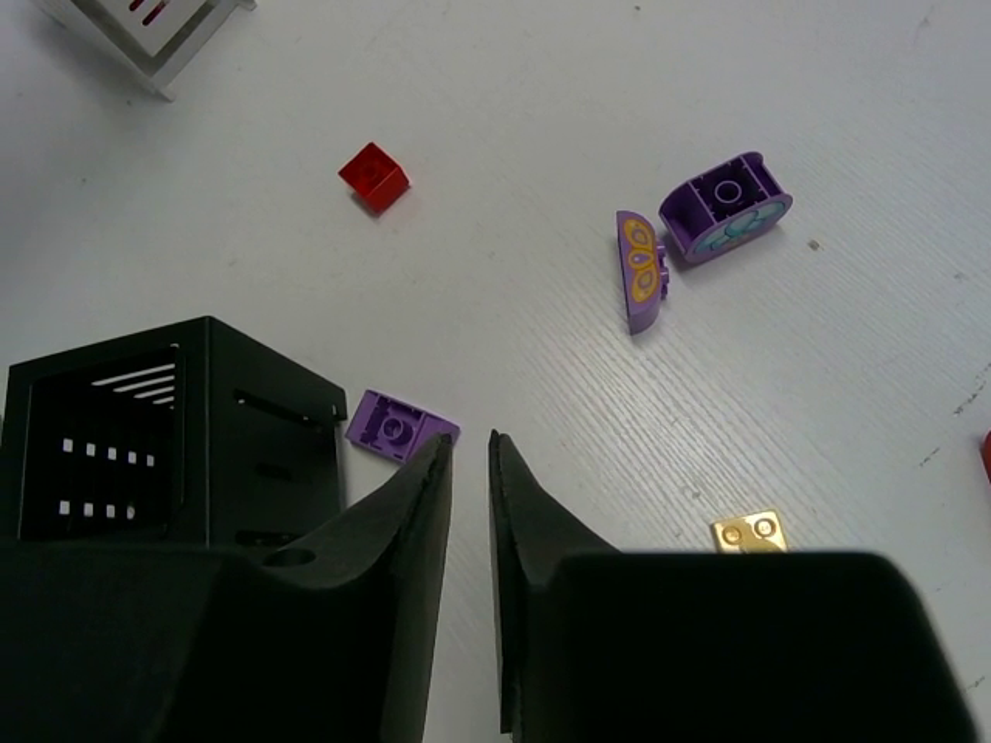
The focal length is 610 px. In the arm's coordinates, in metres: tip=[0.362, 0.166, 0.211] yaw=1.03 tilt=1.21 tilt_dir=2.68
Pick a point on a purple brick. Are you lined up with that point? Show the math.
Purple brick: pixel (387, 426)
Going straight down, the gripper lands at: (556, 521)
Gap right in the picture ≈ -0.095 m
Gap up in the picture ≈ 0.053 m
Picture right, in the arm's axes = (cos(yaw), sin(yaw)) = (cos(1.03), sin(1.03)) = (0.515, 0.857)
Picture up, in the arm's axes = (-sin(yaw), cos(yaw)) = (-0.857, 0.515)
Move = gap right * picture right + gap up * picture up = -0.095 * (0.515, 0.857) + 0.053 * (-0.857, 0.515) = (-0.094, -0.054) m
Goal = tip + move = (0.362, 0.166) + (-0.094, -0.054) = (0.268, 0.112) m
Length of the move = sqrt((-0.094)^2 + (-0.054)^2) = 0.108 m
Lined up (within 0.02 m)? 0.108 >= 0.02, so no
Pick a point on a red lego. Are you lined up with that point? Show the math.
Red lego: pixel (373, 174)
Going straight down, the gripper lands at: (556, 521)
Gap right in the picture ≈ -0.114 m
Gap up in the picture ≈ 0.223 m
Picture right, in the arm's axes = (cos(yaw), sin(yaw)) = (cos(1.03), sin(1.03)) = (0.515, 0.857)
Picture up, in the arm's axes = (-sin(yaw), cos(yaw)) = (-0.857, 0.515)
Move = gap right * picture right + gap up * picture up = -0.114 * (0.515, 0.857) + 0.223 * (-0.857, 0.515) = (-0.250, 0.017) m
Goal = tip + move = (0.362, 0.166) + (-0.250, 0.017) = (0.112, 0.183) m
Length of the move = sqrt((-0.250)^2 + 0.017^2) = 0.251 m
Lined up (within 0.02 m)? 0.251 >= 0.02, so no
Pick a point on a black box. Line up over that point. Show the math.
Black box: pixel (188, 434)
Going straight down, the gripper lands at: (556, 521)
Gap right in the picture ≈ -0.135 m
Gap up in the picture ≈ 0.024 m
Picture right, in the arm's axes = (cos(yaw), sin(yaw)) = (cos(1.03), sin(1.03)) = (0.515, 0.857)
Picture up, in the arm's axes = (-sin(yaw), cos(yaw)) = (-0.857, 0.515)
Move = gap right * picture right + gap up * picture up = -0.135 * (0.515, 0.857) + 0.024 * (-0.857, 0.515) = (-0.090, -0.103) m
Goal = tip + move = (0.362, 0.166) + (-0.090, -0.103) = (0.272, 0.063) m
Length of the move = sqrt((-0.090)^2 + (-0.103)^2) = 0.137 m
Already lined up (within 0.02 m)? 0.137 >= 0.02, so no
